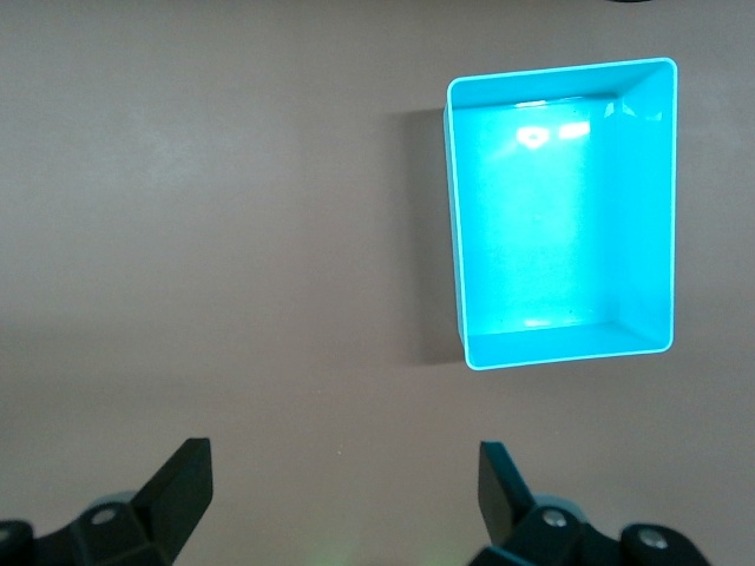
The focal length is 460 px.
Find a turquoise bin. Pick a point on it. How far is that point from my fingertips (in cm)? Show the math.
Where the fingertips would meet: pixel (350, 451), depth ≈ 16.4 cm
Turquoise bin: pixel (562, 153), depth ≈ 58.4 cm
Forward = object depth − fingertip depth = 58.4 − 16.4 = 42.0 cm
Right of the fingertips ≈ 24.4 cm
Down from the fingertips ≈ -22.8 cm
Total distance = √(forward² + right² + down²) = √(42.0² + 24.4² + (-22.8)²) = 53.7 cm
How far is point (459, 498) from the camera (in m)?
0.67
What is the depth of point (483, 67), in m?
0.56
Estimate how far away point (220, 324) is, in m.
0.62
